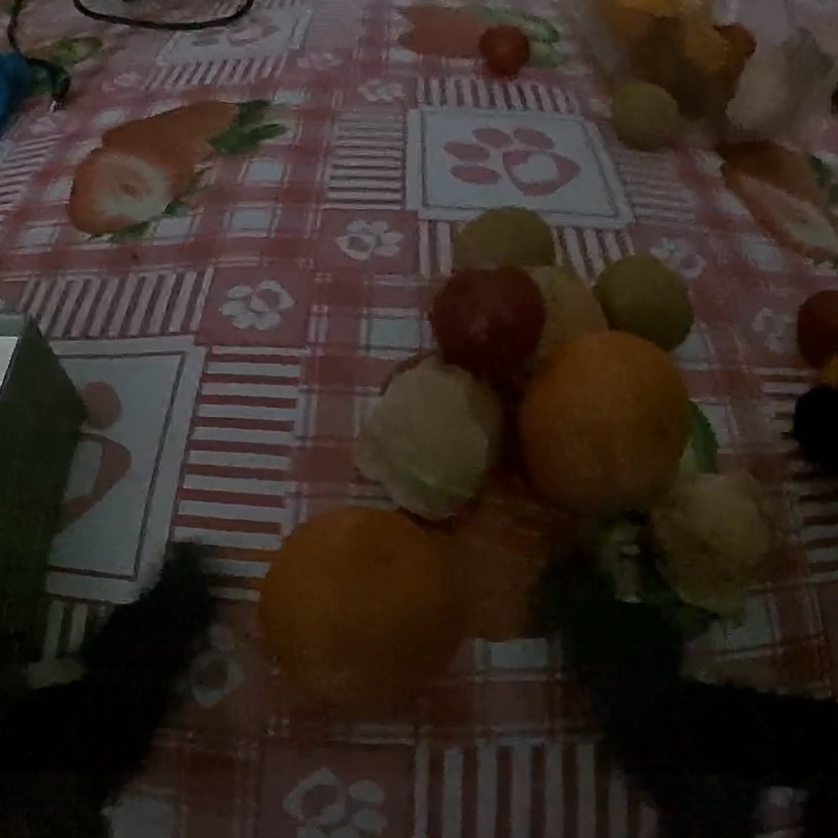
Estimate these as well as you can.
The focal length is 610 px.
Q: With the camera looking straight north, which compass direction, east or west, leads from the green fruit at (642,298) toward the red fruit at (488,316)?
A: West
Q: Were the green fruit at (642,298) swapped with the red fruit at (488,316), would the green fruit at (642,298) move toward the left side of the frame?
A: Yes
